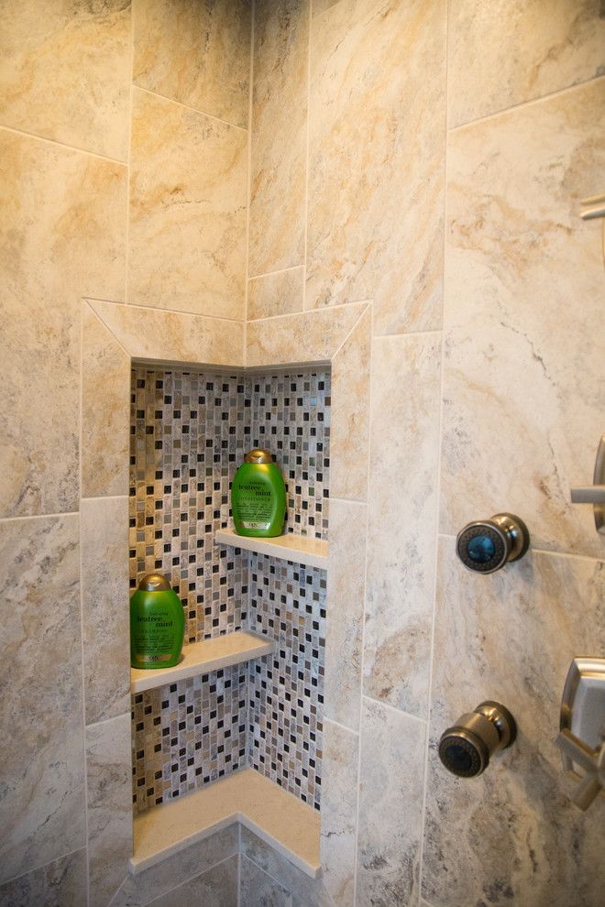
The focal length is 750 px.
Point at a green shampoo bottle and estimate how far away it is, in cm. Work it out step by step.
Pixel: (156, 624)
Edge pixels: (156, 573), (156, 667)
Span in the image = 667 - 573 = 94 px
True span: about 17.2 cm
Depth = focal length * true span / span in the image = 750 * 17.2 / 94 = 137.2 cm
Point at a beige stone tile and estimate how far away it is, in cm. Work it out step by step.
Pixel: (402, 520)
Edge pixels: (397, 704), (408, 336)
Span in the image = sqrt((408 - 397)^2 + (704 - 336)^2) = 368 px
True span: about 57.8 cm
Depth = focal length * true span / span in the image = 750 * 57.8 / 368 = 117.8 cm
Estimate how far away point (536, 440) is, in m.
1.031
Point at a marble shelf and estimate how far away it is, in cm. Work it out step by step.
Pixel: (226, 811)
Edge pixels: (135, 825), (318, 816)
Span in the image = sqrt((318 - 135)^2 + (825 - 816)^2) = 183 px
True span: about 35.4 cm
Depth = focal length * true span / span in the image = 750 * 35.4 / 183 = 145.1 cm
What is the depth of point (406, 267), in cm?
116.5
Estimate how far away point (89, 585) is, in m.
1.262
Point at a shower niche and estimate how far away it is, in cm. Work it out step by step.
Pixel: (232, 599)
Edge pixels: (228, 376), (243, 819)
Span in the image = sqrt((243 - 228)^2 + (819 - 376)^2) = 443 px
True span: about 89.7 cm
Depth = focal length * true span / span in the image = 750 * 89.7 / 443 = 151.9 cm
